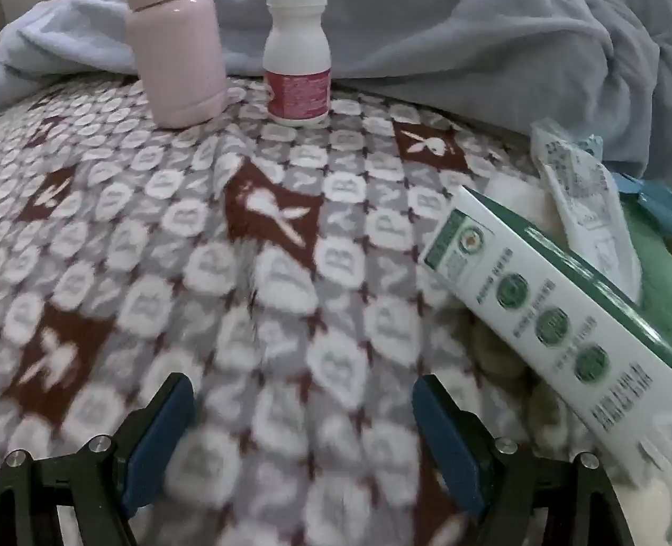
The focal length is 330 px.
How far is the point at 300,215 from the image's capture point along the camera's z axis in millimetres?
157

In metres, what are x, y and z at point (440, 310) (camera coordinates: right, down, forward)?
(0.045, 0.016, 0.135)

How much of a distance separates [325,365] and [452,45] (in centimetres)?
20.7

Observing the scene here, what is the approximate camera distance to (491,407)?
0.111 m

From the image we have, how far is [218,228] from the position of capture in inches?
5.67

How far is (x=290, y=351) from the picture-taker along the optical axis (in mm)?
109

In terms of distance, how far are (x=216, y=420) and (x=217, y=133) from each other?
175 millimetres

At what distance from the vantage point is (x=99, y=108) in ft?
0.719

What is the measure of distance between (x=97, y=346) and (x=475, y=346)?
159 mm

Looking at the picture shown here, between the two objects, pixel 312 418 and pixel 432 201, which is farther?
pixel 432 201

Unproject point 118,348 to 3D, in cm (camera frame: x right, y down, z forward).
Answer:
(-8.8, 2.9, 10.8)

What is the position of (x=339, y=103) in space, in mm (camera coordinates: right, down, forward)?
(5, -130, 226)

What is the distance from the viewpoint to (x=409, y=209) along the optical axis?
16.8cm

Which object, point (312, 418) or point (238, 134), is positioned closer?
point (312, 418)

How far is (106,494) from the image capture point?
0.147ft

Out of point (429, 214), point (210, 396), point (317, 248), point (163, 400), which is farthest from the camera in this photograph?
point (429, 214)

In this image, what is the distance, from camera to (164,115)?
0.605 feet

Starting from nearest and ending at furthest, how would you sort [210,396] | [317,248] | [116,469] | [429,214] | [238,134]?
[116,469] < [210,396] < [317,248] < [429,214] < [238,134]

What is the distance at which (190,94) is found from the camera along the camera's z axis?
180 mm

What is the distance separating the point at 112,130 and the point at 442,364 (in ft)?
0.900

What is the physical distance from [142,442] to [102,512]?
0.025m

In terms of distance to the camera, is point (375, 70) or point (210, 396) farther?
point (375, 70)

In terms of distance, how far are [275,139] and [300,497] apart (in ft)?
0.633
